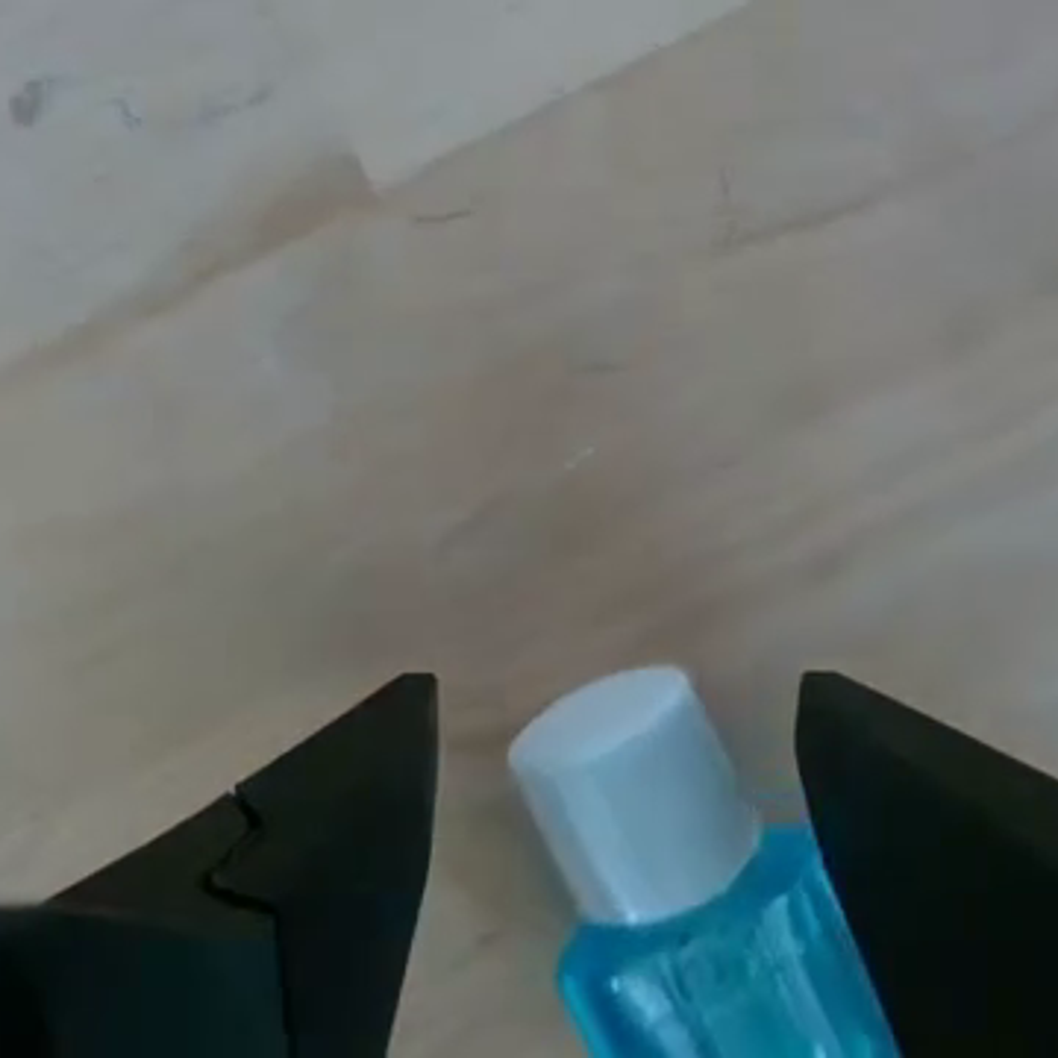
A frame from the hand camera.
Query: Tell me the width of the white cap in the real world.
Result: The breadth of the white cap is about 0.9 inches.
